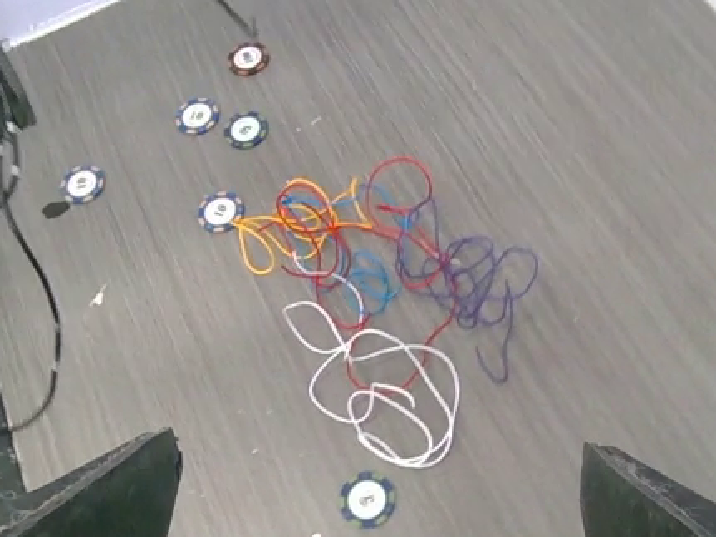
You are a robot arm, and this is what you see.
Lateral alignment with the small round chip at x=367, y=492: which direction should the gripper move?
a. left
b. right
a.
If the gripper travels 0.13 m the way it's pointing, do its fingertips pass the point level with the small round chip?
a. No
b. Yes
a.
